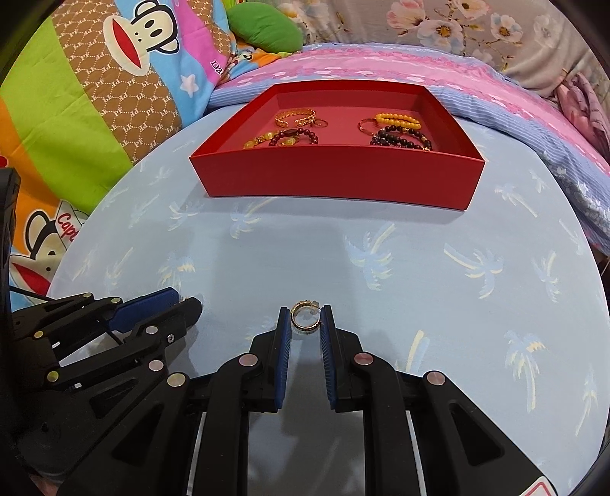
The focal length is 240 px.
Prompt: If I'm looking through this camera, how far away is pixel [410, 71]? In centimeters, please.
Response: That's 39.1 centimeters.

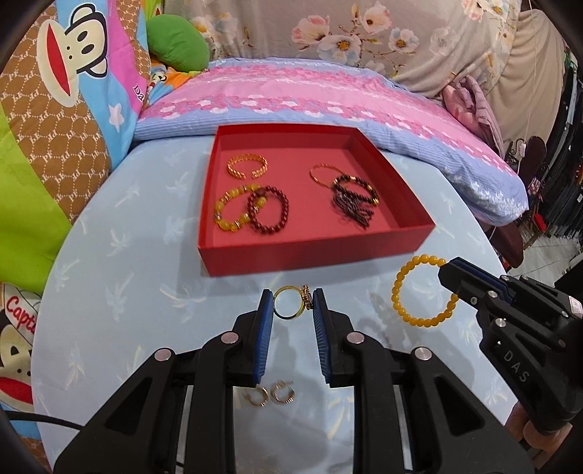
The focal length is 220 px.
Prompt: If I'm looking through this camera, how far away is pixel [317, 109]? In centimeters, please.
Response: That's 43.5 centimeters.

